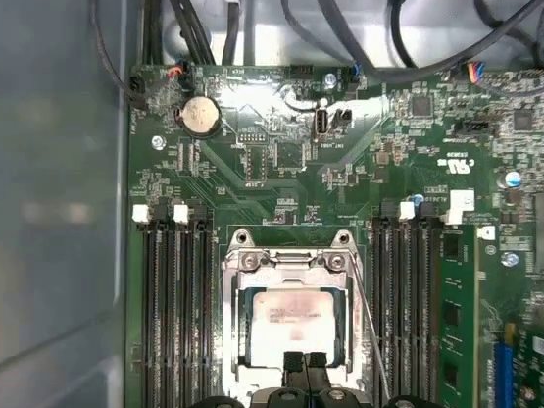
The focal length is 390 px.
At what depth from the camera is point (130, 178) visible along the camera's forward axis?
0.215 meters

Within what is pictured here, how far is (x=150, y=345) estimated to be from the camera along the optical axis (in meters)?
0.205

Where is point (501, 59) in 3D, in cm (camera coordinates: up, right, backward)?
(8.6, 13.7, -22.9)

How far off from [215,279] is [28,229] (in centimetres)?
9.8

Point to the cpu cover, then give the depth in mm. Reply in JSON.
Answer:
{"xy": [287, 264], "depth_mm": 205}

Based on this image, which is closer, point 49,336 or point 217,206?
point 49,336

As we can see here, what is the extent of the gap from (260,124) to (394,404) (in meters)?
0.156

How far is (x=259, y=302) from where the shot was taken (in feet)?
0.660

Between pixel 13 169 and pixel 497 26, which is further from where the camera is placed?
pixel 497 26

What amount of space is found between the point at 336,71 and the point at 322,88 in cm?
1.3

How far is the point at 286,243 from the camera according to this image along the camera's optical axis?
0.693 feet

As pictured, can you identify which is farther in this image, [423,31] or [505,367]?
[423,31]

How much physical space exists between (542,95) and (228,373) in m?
0.233

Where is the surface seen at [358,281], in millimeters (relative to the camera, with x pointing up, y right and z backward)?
(-42, 46, -207)

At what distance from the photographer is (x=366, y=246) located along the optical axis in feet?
0.691

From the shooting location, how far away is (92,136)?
18.2 cm

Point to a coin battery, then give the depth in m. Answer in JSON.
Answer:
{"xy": [199, 117], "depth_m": 0.211}

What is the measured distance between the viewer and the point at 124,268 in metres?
0.211

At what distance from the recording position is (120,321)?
206 millimetres
